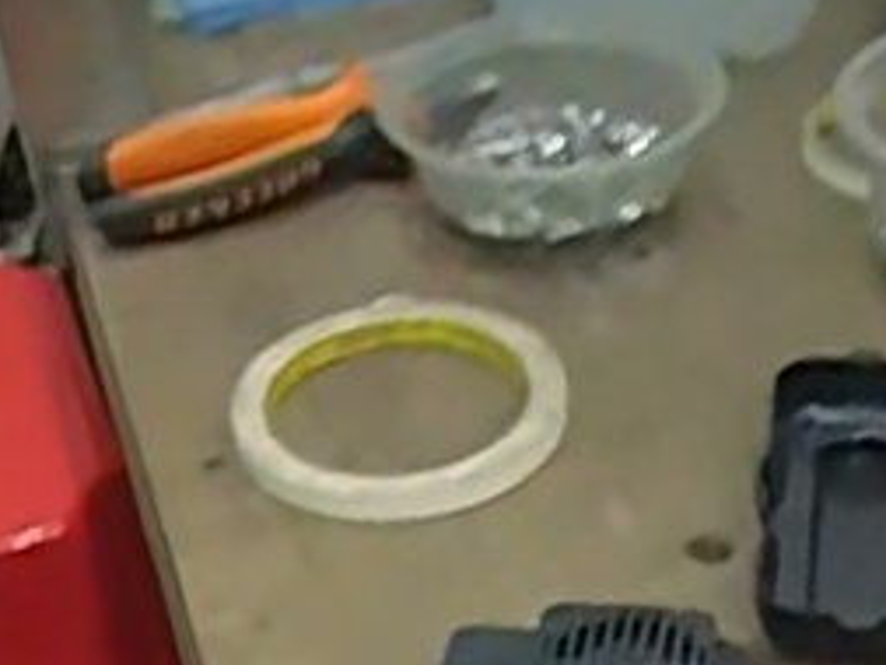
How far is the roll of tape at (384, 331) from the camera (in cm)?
58.3
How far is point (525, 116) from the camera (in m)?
0.67
